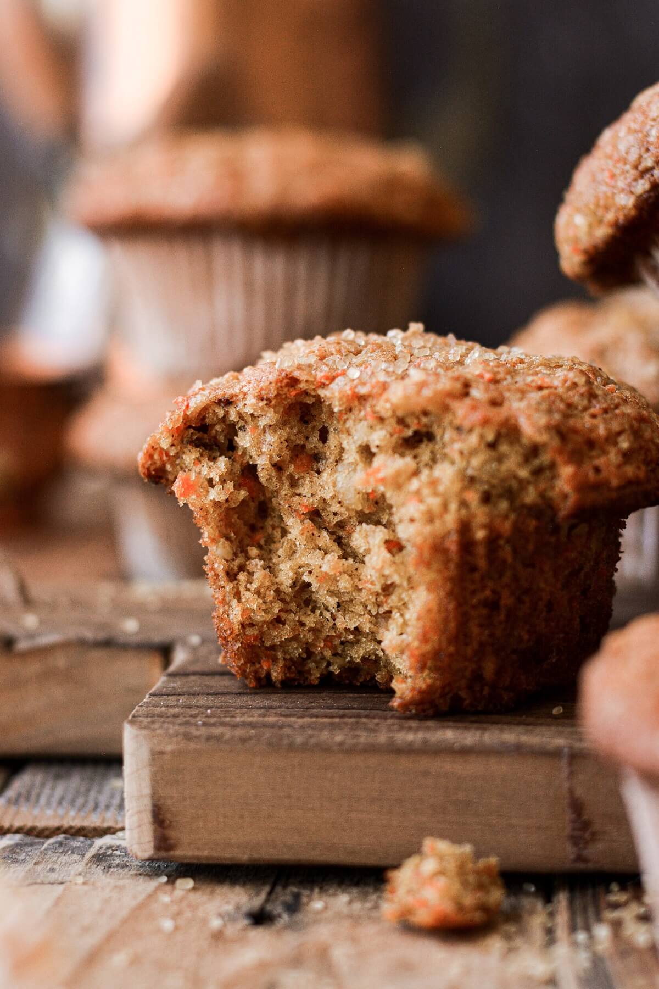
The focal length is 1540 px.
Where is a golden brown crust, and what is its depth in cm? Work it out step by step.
Location: (267, 185)
Edge pixels: (74, 182), (462, 200)
Span in the image = sqrt((462 - 74)**2 + (200 - 182)**2) = 388 px
Physical span ~ 7.9 cm
Distance = focal length * physical span / span in the image = 1540 * 7.9 / 388 = 31.4 cm
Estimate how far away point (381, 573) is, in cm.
20.8
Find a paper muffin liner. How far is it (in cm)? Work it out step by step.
Location: (256, 293)
Edge pixels: (119, 307), (419, 278)
Span in the image = sqrt((419 - 119)**2 + (307 - 278)**2) = 301 px
Physical span ~ 6.4 cm
Distance = focal length * physical span / span in the image = 1540 * 6.4 / 301 = 32.7 cm
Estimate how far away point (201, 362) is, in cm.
33.6
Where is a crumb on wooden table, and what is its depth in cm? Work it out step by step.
Location: (444, 888)
Edge pixels: (385, 892), (503, 884)
Span in the image = sqrt((503 - 385)**2 + (892 - 884)**2) = 118 px
Physical span ~ 1.5 cm
Distance = focal length * physical span / span in the image = 1540 * 1.5 / 118 = 19.6 cm
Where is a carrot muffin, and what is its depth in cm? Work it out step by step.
Location: (262, 238)
Edge pixels: (113, 253), (469, 217)
Span in the image = sqrt((469 - 113)**2 + (253 - 217)**2) = 358 px
Physical span ~ 7.4 cm
Distance = focal length * physical span / span in the image = 1540 * 7.4 / 358 = 31.8 cm
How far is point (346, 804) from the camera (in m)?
0.202
